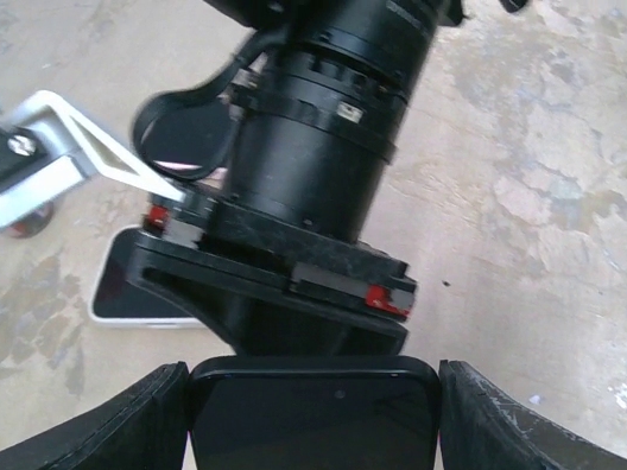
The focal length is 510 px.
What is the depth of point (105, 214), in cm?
38.0
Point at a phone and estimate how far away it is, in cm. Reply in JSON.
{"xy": [315, 427], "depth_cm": 14.0}
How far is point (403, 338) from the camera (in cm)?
19.2
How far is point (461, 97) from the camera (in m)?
0.377
